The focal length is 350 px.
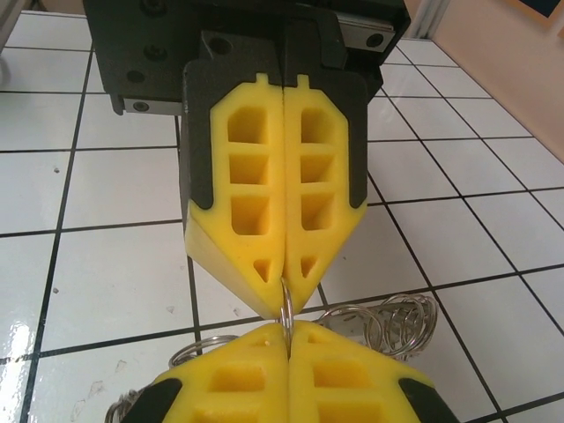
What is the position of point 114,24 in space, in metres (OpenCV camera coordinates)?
(-0.046, -0.053, 0.095)

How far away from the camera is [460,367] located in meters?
0.261

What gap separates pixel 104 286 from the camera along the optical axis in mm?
255

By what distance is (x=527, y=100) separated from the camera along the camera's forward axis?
1.800ft

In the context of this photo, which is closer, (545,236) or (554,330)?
(554,330)

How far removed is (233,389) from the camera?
7.4cm

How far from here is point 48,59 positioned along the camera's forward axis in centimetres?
42.7

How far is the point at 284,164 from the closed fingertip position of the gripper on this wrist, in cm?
4.8

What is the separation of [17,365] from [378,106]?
47.5 centimetres

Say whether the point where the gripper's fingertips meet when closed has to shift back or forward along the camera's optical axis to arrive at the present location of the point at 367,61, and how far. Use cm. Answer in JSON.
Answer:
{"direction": "forward", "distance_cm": 4.2}

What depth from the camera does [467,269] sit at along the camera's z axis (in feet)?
1.063

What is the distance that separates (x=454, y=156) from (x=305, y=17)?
1.310 feet

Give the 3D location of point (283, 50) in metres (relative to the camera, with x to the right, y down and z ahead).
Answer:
(0.000, -0.047, 0.098)

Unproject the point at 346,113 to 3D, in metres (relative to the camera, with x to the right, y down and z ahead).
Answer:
(0.019, -0.030, 0.102)

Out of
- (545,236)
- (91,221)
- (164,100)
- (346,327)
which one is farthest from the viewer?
(545,236)

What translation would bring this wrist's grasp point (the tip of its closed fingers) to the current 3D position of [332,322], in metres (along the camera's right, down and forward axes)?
(0.037, 0.048, 0.172)

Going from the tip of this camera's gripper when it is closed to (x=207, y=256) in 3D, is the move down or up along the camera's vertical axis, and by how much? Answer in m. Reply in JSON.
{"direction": "up", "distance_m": 0.023}

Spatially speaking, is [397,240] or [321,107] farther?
[397,240]

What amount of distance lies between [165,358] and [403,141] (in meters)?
0.366

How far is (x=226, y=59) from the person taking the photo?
0.092 metres

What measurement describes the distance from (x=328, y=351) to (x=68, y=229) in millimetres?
276

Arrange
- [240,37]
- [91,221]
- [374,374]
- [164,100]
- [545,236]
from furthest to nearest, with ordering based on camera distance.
1. [545,236]
2. [91,221]
3. [164,100]
4. [240,37]
5. [374,374]

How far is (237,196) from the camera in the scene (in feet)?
0.294

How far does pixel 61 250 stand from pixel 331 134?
0.834ft

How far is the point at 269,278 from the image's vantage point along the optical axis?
93 mm
